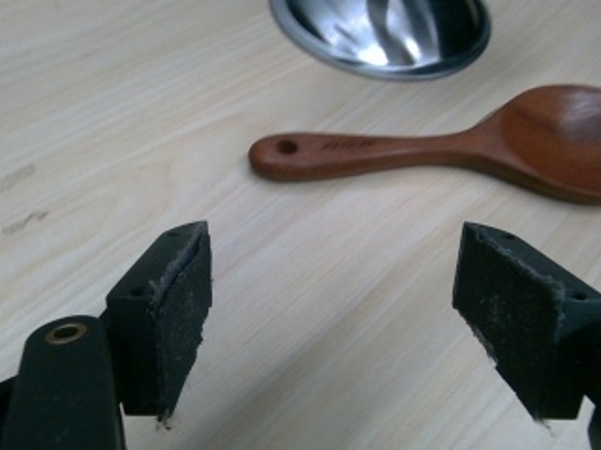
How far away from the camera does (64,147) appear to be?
193 millimetres

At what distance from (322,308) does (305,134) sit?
3.21 inches

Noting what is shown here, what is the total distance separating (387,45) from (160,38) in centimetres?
13.5

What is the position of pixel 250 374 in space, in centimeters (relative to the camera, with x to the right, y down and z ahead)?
(-1.8, 5.5, 15.1)

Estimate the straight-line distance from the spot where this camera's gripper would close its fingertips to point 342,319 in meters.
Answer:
0.060

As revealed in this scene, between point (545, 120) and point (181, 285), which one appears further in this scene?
point (545, 120)

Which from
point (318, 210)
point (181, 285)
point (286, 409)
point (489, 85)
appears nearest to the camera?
point (181, 285)

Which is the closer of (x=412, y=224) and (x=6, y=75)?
(x=412, y=224)

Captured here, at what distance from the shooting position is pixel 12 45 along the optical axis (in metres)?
0.224

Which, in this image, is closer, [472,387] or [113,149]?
[472,387]

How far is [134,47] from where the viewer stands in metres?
0.232

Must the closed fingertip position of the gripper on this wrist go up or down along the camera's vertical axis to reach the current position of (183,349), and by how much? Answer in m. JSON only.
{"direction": "down", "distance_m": 0.017}

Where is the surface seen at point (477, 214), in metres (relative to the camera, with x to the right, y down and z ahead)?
(0.085, -0.005, 0.195)

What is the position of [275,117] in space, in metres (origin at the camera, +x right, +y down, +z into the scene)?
(-0.013, -0.057, 0.214)

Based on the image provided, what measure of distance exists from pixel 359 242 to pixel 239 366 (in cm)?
7.3

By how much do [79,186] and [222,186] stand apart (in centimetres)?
6.4

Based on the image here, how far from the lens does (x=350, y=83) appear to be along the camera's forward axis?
232 millimetres

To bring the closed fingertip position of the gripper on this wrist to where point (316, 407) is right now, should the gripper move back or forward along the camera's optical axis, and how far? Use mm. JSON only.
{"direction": "forward", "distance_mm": 34}

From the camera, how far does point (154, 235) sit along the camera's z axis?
17.5 centimetres

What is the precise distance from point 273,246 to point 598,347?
0.126m

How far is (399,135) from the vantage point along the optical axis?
216 millimetres

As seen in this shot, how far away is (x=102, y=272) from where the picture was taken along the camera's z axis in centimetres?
16.5

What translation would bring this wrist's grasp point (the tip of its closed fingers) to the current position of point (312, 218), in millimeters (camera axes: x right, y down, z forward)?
(-4, -11, 72)

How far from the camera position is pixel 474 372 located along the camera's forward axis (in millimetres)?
158

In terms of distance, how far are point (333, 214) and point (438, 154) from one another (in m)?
0.060

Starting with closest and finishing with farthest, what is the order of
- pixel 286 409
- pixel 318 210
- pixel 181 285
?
1. pixel 181 285
2. pixel 286 409
3. pixel 318 210

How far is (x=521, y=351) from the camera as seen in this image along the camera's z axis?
0.256ft
